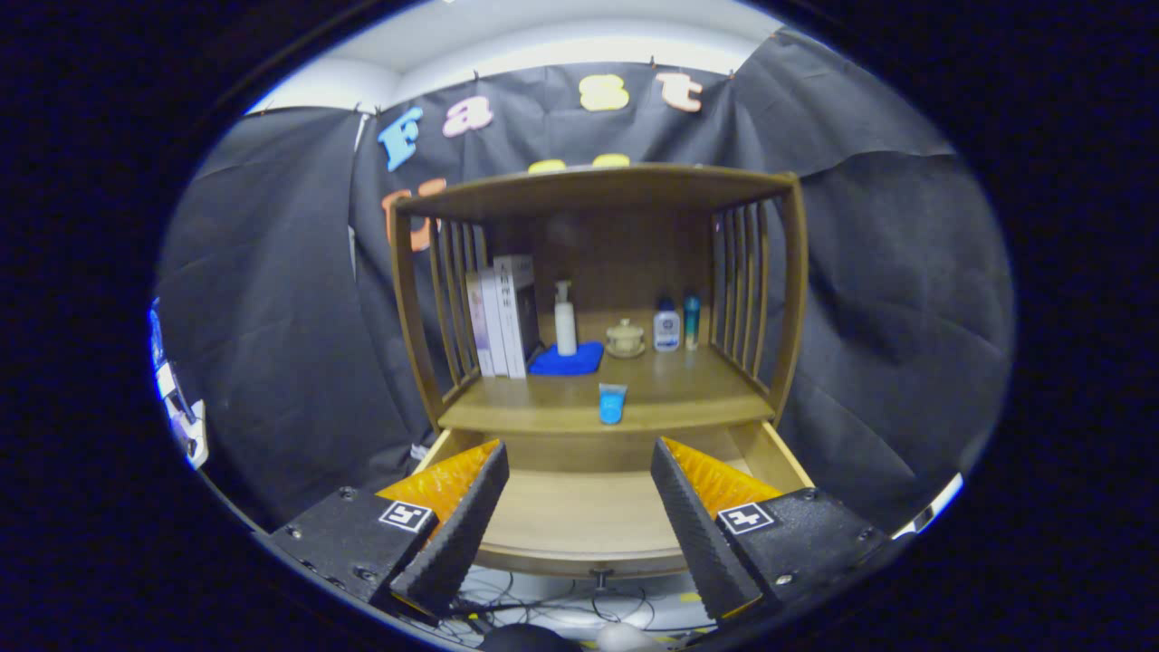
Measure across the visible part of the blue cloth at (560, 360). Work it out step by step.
True size: about 15.0 cm
Edge pixels: (532, 363), (601, 356)
Apparent size = sqrt((601 - 532)^2 + (363 - 356)^2) = 69 px
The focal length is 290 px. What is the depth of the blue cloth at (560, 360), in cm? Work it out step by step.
Distance from the camera = focal length * true size / apparent size = 290 * 15.0 / 69 = 63.0 cm
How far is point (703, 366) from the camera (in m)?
0.565
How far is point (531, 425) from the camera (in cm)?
40.0
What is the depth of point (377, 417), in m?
1.045
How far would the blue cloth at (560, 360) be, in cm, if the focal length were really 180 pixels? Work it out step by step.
Distance from the camera = focal length * true size / apparent size = 180 * 15.0 / 69 = 39.1 cm
